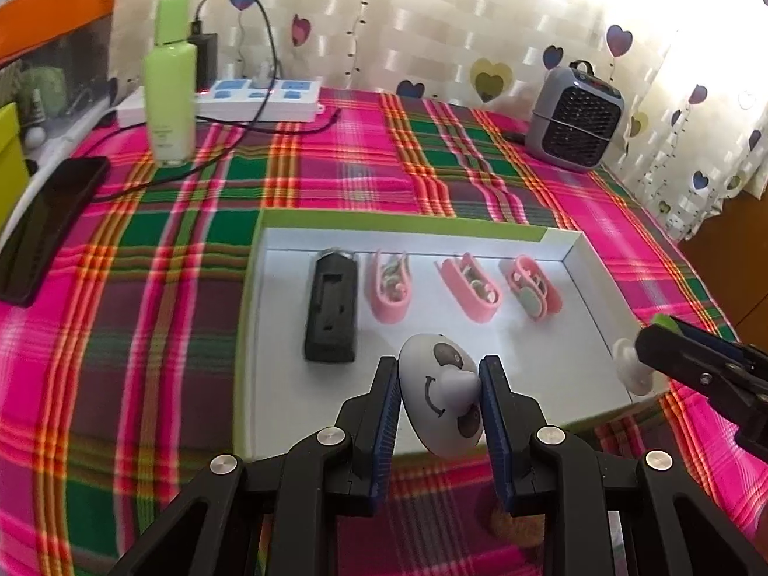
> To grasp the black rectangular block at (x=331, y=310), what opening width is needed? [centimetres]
approximately 2.6 centimetres
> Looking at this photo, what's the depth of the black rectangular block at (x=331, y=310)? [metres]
approximately 0.179 metres
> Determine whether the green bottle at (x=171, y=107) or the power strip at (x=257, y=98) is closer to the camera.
the green bottle
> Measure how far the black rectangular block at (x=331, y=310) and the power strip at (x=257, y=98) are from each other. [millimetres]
approximately 284 millimetres
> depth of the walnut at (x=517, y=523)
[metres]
approximately 0.130 metres
